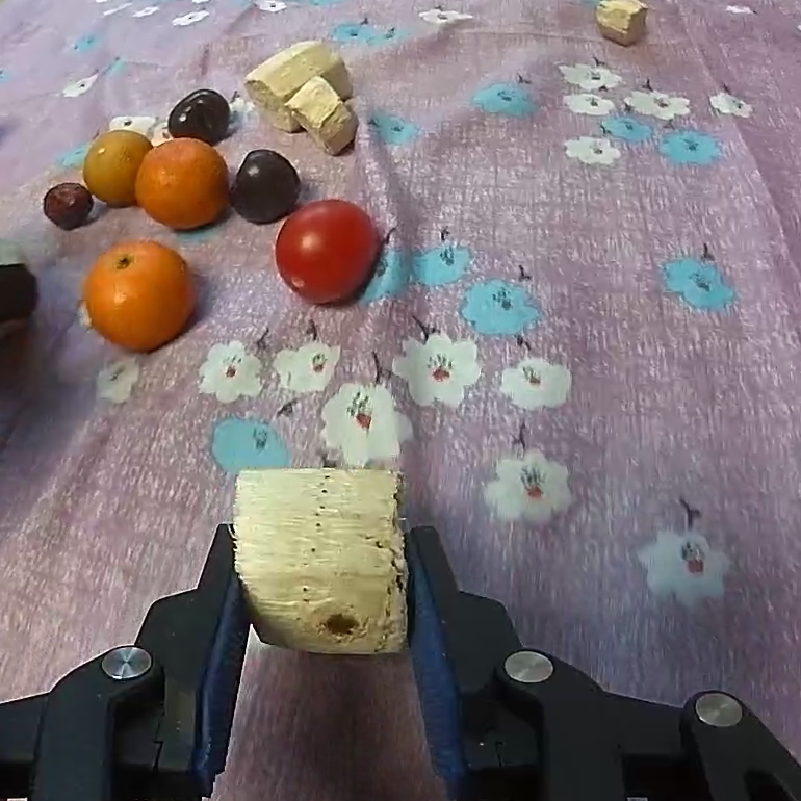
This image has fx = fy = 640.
Ignore everything else; how wide is the pale sugarcane chunk seen at x=315, y=536? No need to be exact.
3 cm

Estimate the red tomato's real width, not how big it looks in the image. No need to be exact.
3 cm

depth of the pale sugarcane chunk seen at x=315, y=536
No need to be exact.
10 cm

Roughly how far is the red tomato seen at x=327, y=244 from the pale sugarcane chunk seen at x=315, y=536 in the actual scene? No need to be exact.
10 cm

